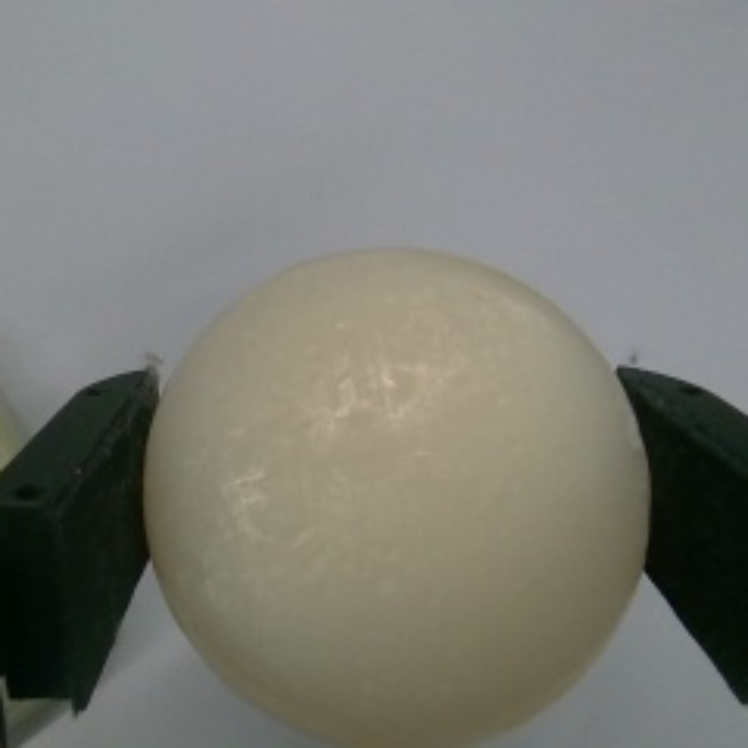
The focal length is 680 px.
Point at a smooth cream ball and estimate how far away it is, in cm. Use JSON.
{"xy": [400, 475], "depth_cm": 7.3}
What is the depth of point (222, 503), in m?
0.07
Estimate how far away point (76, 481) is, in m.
0.07
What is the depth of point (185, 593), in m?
0.07
